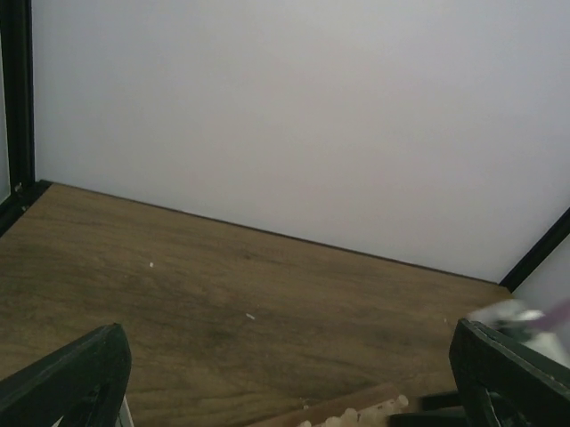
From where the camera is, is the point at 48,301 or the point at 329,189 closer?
the point at 48,301

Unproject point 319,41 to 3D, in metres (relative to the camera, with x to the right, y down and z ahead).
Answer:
(0.052, -0.299, 0.592)

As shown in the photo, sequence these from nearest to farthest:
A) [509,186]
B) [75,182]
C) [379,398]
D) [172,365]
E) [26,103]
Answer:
[172,365]
[379,398]
[26,103]
[75,182]
[509,186]

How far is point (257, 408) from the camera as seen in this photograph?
0.435 metres

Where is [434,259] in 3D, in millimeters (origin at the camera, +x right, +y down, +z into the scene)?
(382, 112, 913)

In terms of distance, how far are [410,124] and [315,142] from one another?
193 mm

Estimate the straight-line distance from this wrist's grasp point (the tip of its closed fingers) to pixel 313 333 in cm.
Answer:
50.2

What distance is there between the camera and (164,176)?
69.8 centimetres

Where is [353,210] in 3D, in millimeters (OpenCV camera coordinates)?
(147, -14, 796)

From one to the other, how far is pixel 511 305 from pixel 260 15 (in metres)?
0.545

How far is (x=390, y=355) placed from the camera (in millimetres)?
588

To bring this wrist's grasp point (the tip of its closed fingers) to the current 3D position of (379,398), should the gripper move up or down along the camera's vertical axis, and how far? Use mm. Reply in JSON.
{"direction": "down", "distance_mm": 218}

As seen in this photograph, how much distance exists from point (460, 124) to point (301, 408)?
608mm

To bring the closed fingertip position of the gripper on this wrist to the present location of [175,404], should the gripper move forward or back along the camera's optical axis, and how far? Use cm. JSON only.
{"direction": "forward", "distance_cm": 30.9}

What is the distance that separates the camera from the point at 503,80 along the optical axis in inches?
26.19

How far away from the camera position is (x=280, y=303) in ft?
1.967

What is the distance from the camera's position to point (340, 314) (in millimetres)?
630

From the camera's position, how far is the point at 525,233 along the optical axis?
899mm

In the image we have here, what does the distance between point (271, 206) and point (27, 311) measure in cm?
46.3

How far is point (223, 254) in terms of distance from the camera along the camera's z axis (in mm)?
653

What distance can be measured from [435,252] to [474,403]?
88.3 cm

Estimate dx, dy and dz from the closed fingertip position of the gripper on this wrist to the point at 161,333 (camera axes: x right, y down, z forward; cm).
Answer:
(-17.4, 12.5, 37.9)

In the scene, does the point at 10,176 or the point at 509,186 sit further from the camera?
the point at 509,186

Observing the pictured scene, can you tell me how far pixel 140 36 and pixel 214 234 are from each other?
0.365 meters

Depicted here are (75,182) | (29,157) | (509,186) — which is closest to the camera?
(29,157)

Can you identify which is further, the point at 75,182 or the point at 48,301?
the point at 75,182

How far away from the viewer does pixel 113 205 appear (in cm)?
66.0
